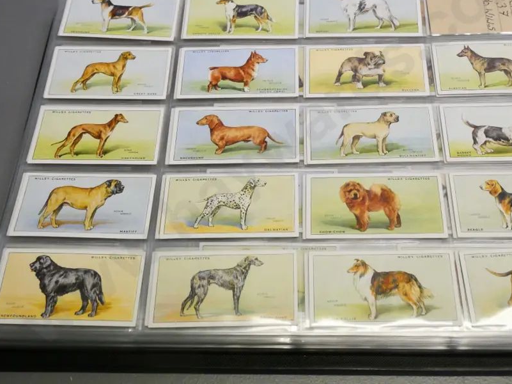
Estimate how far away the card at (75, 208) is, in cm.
32.3
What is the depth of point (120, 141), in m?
0.339
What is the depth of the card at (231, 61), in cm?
35.8
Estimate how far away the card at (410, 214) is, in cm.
31.6
